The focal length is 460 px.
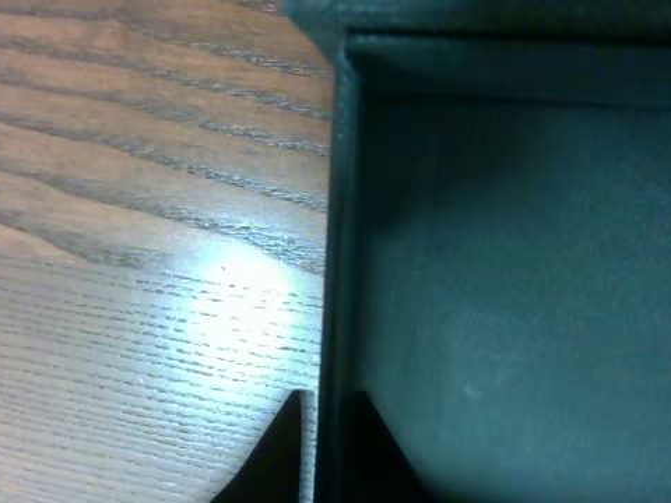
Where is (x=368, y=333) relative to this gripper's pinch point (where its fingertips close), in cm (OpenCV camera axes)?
(1.3, -0.9, 4.1)

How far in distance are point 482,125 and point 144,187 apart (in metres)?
0.096

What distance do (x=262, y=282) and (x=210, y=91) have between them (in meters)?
0.056

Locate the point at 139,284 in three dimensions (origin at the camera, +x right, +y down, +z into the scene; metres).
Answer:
(-0.062, 0.010, 0.141)

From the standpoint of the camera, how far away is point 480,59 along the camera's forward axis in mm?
108

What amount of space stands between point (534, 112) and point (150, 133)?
0.337 feet

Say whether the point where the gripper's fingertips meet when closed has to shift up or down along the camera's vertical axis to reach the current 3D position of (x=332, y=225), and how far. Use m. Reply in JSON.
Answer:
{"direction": "up", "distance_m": 0.041}

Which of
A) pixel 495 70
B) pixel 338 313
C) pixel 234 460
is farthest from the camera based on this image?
pixel 234 460

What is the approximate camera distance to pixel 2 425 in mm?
164

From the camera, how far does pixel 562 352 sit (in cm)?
13.2

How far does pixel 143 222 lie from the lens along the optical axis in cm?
13.5

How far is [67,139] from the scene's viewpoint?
0.423 ft

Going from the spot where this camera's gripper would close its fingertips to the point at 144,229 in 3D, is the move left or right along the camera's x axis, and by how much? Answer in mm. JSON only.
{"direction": "left", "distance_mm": 54}

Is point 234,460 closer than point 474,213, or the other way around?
point 474,213

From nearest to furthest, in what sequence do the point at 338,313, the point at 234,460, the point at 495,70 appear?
the point at 495,70
the point at 338,313
the point at 234,460

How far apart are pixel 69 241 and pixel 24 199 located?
0.018m

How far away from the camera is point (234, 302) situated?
0.140 metres

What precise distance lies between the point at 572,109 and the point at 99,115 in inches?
4.96

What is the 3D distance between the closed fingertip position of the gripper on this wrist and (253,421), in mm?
67

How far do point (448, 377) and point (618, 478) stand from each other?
0.065 meters

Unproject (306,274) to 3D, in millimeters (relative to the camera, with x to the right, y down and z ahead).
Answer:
(-9, 7, 135)

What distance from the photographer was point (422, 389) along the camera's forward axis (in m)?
0.140

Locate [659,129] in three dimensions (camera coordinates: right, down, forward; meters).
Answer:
(0.080, -0.030, 0.112)

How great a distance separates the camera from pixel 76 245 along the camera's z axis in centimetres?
13.9

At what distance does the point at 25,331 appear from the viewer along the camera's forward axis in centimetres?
15.1

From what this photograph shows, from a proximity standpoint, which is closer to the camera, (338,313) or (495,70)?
(495,70)
